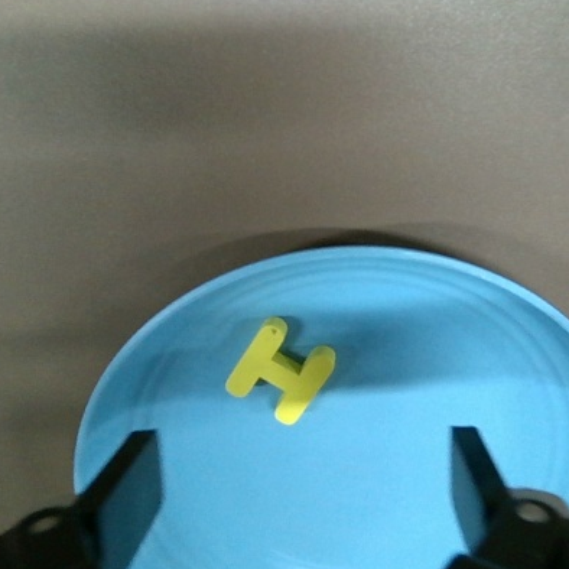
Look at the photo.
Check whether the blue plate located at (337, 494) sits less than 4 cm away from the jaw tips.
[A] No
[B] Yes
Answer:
[A] No
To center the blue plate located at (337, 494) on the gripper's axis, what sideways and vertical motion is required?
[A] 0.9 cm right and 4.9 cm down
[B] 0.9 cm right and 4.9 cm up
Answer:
[A] 0.9 cm right and 4.9 cm down
